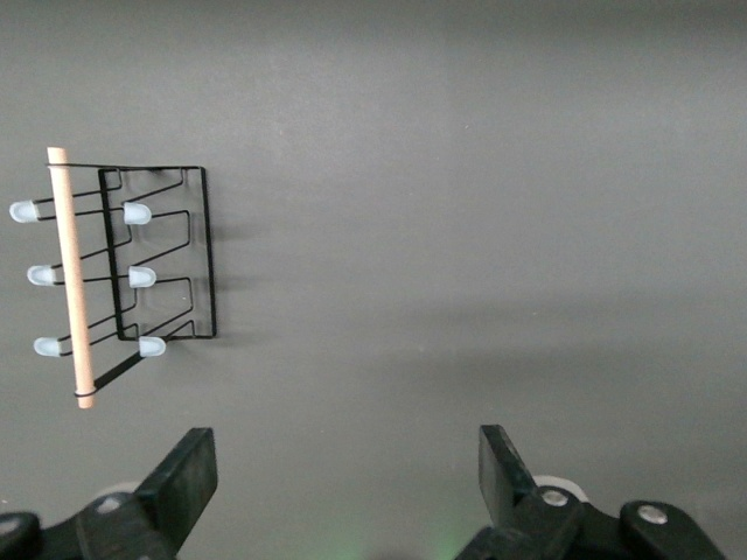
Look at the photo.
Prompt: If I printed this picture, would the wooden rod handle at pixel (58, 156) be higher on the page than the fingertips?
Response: yes

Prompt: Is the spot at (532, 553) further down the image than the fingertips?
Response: yes

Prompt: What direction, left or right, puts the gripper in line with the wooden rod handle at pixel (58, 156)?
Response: left

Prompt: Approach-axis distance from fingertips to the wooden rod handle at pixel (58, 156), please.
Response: 25.2cm

